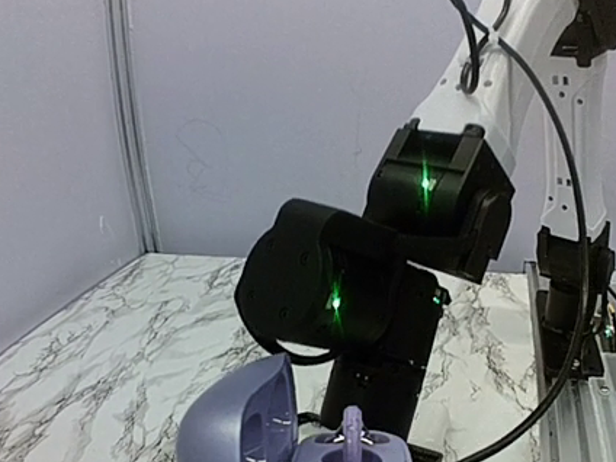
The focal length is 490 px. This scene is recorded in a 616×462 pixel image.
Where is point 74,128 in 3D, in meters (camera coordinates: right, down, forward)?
(-0.415, -0.188, 0.799)

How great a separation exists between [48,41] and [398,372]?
30.81 inches

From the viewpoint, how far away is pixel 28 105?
0.697 metres

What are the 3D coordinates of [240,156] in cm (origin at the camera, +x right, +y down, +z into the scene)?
(-12.1, -13.5, 87.1)

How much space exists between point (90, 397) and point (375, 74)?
0.604 meters

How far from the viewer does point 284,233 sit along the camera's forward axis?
24.5 centimetres

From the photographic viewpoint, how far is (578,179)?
414mm

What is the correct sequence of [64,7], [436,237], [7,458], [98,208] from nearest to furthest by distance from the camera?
[436,237]
[7,458]
[64,7]
[98,208]

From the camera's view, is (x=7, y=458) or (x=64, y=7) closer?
(x=7, y=458)

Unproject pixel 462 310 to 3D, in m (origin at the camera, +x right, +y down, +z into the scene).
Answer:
(0.202, 0.102, 0.613)

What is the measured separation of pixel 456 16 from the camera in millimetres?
660

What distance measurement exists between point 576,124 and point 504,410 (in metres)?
0.279

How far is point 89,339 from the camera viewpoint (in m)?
0.634

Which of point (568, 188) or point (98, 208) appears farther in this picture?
point (98, 208)

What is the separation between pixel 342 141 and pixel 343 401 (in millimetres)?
577

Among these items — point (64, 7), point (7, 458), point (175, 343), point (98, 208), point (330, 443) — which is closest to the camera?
point (330, 443)

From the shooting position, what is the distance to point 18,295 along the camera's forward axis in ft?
2.260

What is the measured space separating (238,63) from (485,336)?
593mm

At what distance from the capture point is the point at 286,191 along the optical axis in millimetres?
858

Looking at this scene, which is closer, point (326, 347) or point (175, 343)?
point (326, 347)

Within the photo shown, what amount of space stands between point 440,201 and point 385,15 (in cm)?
53.5

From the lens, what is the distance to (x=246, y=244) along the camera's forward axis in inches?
36.47

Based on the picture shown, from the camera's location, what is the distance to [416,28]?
2.263 feet
